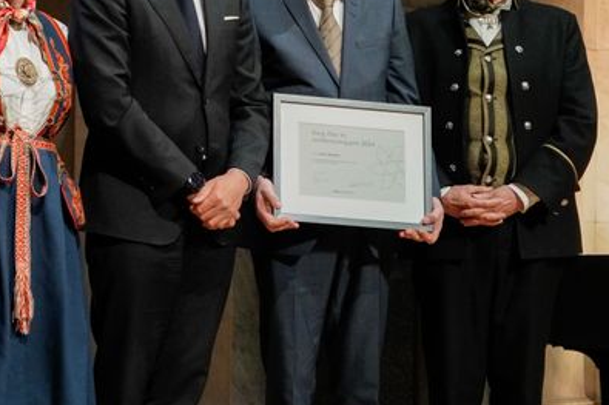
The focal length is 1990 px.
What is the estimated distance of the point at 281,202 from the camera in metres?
4.75

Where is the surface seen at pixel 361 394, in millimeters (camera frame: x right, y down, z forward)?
(141, 477, 4933)

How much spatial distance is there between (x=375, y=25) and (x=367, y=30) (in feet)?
0.09

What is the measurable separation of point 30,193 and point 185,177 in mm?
359

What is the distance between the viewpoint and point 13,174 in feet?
14.7

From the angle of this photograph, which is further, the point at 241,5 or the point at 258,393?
the point at 258,393

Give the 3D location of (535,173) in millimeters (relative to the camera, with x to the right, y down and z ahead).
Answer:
(586, -74, 5077)

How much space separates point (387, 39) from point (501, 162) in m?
0.43

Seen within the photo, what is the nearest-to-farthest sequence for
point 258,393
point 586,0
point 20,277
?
point 20,277, point 258,393, point 586,0

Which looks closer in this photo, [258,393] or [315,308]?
[315,308]

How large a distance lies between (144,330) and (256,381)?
322cm

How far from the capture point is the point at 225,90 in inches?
188

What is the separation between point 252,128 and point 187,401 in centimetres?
67

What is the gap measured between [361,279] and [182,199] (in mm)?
538

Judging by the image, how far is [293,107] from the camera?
4.81 m

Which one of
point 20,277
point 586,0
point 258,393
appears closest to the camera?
point 20,277

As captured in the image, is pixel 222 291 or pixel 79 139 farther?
pixel 79 139

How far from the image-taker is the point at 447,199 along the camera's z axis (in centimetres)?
502

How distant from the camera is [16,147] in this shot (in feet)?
14.8

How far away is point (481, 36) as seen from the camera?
517cm

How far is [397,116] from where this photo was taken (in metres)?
4.92

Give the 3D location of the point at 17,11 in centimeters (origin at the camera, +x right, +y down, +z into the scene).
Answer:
(-66, -44, 458)

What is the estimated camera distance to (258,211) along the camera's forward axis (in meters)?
4.79
